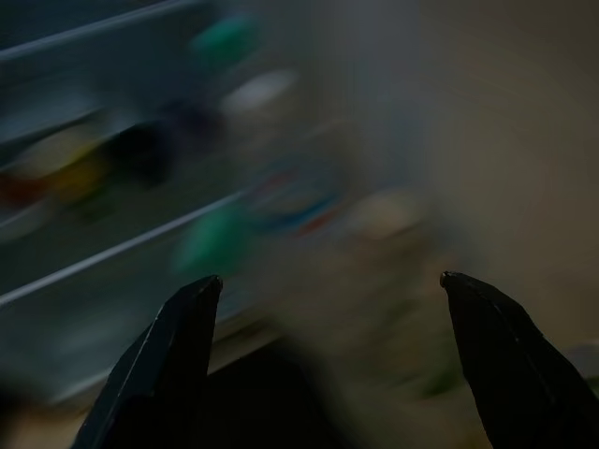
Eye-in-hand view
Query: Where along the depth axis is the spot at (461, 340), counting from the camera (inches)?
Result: 4 inches
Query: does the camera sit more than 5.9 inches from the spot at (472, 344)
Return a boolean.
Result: false
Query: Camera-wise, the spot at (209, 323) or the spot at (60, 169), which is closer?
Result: the spot at (209, 323)
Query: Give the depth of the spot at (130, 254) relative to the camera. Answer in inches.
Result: 19 inches
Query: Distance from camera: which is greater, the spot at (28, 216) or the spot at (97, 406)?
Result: the spot at (28, 216)
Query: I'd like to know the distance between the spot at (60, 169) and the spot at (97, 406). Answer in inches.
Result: 18 inches
